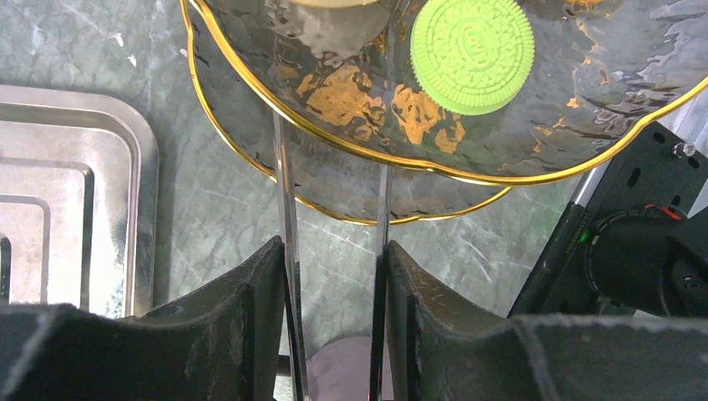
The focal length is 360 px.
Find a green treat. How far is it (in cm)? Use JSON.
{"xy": [472, 33], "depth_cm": 12.2}
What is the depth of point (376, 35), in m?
0.121
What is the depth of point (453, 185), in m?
0.250
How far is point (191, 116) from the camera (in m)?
0.226
